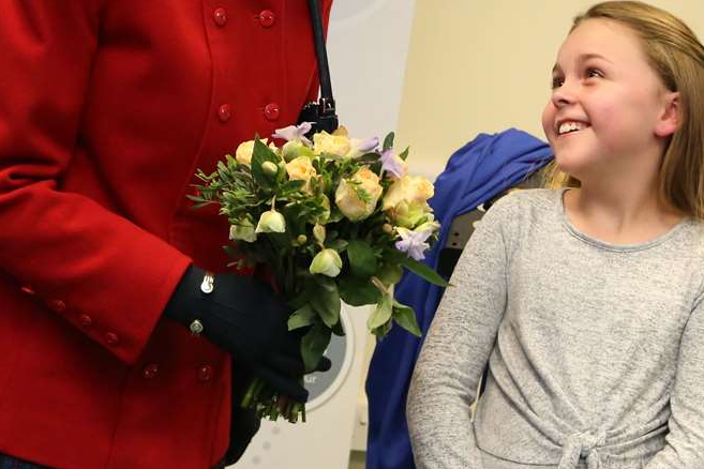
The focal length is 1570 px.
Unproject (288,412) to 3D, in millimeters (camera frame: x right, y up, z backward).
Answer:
(-68, -194, -1737)

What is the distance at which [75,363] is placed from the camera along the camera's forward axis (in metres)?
1.67

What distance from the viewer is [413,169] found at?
3688 millimetres

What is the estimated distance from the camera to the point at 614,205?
219 centimetres

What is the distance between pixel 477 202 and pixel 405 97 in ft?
4.69

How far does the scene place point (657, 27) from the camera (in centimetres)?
218

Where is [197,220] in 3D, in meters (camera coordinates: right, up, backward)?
(-0.17, 0.02, -1.71)

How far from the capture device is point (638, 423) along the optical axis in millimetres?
2053

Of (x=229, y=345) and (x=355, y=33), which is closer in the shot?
(x=229, y=345)

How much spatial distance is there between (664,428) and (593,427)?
107 mm

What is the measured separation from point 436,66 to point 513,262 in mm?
1660

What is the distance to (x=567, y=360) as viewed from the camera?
2067 millimetres

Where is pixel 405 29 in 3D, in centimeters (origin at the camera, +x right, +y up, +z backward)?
(12, 45, -340)

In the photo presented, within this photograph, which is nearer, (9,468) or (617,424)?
(9,468)

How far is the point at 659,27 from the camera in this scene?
2.18 metres

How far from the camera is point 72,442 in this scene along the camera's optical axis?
5.45ft

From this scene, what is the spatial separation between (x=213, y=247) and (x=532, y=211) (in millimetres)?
607

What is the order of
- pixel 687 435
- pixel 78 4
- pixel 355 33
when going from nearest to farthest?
pixel 78 4, pixel 687 435, pixel 355 33

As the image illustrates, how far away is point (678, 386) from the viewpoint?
206 cm

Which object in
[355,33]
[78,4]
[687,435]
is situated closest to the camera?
[78,4]

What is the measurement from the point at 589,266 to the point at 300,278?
23.0 inches

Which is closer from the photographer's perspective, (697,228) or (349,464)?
(697,228)

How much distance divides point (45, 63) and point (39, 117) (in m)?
0.06
